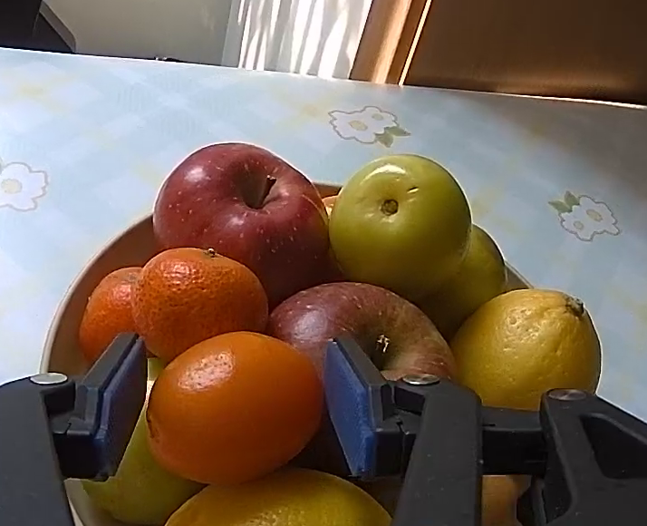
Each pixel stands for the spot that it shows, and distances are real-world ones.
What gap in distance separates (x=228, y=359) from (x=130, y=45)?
3.236ft

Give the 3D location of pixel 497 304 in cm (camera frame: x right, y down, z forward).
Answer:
(5.9, 1.4, 22.3)

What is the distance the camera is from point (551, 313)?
8.26 inches

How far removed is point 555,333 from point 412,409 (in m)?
0.11

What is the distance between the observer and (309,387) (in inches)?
6.31

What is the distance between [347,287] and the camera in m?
0.20

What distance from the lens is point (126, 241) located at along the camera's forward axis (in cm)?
23.6

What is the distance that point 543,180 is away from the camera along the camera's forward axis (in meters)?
0.38

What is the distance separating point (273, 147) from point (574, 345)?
19.2 centimetres

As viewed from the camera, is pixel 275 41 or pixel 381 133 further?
pixel 275 41

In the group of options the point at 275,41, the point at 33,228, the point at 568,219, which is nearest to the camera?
the point at 33,228

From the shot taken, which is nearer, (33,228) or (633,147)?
(33,228)

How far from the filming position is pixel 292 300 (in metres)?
0.20

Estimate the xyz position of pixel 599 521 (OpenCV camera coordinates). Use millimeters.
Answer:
(31, 29, 67)

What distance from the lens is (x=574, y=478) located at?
7.8 cm

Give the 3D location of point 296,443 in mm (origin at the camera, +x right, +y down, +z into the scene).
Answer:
(-6, 44, 160)

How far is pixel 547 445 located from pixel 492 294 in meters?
0.15

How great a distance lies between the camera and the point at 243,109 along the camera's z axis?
35.8 cm

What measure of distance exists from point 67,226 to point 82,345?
84mm

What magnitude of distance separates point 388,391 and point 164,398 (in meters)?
0.06

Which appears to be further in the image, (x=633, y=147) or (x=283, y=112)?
(x=633, y=147)

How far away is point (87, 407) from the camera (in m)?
0.10

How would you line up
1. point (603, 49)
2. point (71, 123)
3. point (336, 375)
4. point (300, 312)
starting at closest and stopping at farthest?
point (336, 375)
point (300, 312)
point (71, 123)
point (603, 49)
